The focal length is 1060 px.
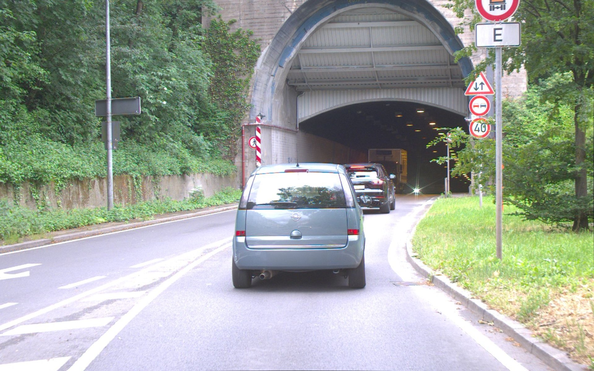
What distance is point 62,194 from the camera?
2809cm

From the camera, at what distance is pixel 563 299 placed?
35.5 ft

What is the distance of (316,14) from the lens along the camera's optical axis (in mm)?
52851

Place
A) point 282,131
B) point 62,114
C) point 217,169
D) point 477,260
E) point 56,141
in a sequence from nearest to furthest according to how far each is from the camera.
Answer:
point 477,260 → point 56,141 → point 62,114 → point 217,169 → point 282,131

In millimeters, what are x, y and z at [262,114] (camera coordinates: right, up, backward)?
(-1603, 3270, -51851)

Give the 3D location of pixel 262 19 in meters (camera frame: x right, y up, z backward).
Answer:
(-1.60, 7.85, -51.51)

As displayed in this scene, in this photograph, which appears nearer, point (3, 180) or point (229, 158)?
point (3, 180)

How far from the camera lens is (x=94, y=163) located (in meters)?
30.9

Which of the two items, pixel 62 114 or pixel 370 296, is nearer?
pixel 370 296

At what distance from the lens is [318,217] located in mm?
12370

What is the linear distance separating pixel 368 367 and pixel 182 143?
34430 mm

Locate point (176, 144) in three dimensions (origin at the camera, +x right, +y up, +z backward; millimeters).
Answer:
(-4721, 1467, -42183)

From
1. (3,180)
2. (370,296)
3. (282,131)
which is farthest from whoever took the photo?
(282,131)

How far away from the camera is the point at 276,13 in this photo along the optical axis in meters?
51.3

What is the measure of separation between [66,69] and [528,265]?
2245 cm

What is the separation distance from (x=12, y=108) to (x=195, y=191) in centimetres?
1338

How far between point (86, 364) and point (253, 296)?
4.66 m

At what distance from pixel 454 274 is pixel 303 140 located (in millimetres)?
45862

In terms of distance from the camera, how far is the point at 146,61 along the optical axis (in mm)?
35870

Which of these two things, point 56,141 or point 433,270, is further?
point 56,141

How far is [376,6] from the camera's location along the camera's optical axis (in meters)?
53.9

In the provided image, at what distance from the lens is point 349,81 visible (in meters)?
57.8

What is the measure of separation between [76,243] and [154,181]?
47.0ft
